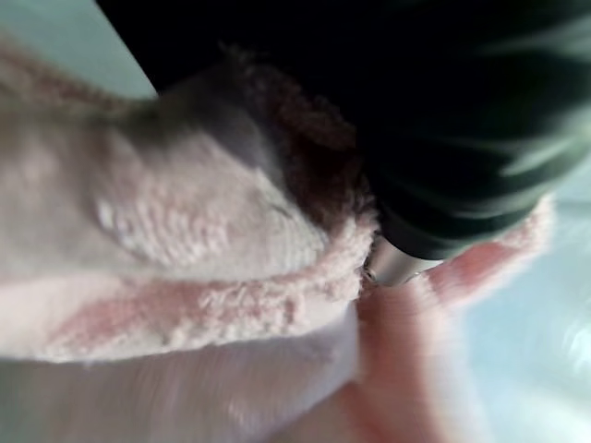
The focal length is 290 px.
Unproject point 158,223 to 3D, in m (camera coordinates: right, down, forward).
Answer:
(-0.045, -0.004, 0.091)

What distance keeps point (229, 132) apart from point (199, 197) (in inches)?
0.87

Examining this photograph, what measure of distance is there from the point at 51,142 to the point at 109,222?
0.028m

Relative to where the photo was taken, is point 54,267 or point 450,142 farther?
point 54,267

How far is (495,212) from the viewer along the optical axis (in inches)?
2.56

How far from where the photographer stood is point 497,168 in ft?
0.178

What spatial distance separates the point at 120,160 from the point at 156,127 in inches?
0.58

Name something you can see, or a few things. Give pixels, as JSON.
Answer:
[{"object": "towel", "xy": [184, 231]}]

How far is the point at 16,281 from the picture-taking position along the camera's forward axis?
9.5 cm

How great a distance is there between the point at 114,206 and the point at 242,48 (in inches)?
2.46

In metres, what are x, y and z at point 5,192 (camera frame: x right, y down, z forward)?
(-0.090, -0.014, 0.087)

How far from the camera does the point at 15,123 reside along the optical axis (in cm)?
8.5

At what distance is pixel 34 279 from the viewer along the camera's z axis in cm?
9.9

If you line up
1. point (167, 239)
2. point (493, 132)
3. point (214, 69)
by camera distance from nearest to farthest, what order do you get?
point (493, 132)
point (214, 69)
point (167, 239)

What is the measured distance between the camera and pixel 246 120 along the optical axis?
0.081m

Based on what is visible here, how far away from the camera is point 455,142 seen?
0.055m

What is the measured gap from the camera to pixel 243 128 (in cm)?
8.2

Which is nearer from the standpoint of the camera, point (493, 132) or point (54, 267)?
point (493, 132)
